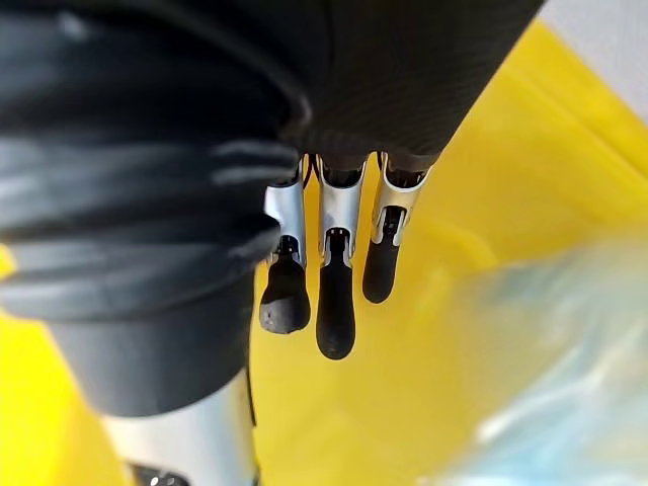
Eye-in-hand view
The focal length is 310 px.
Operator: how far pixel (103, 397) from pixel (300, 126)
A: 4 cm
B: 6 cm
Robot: B
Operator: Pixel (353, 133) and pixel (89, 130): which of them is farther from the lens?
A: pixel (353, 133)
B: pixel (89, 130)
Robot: A
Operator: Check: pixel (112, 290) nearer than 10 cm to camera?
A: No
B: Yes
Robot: B
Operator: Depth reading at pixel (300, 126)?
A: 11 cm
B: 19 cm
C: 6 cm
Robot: C
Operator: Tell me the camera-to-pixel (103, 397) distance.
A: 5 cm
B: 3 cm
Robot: A
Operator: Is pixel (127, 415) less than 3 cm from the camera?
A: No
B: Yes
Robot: A
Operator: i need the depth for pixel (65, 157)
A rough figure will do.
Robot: 4 cm
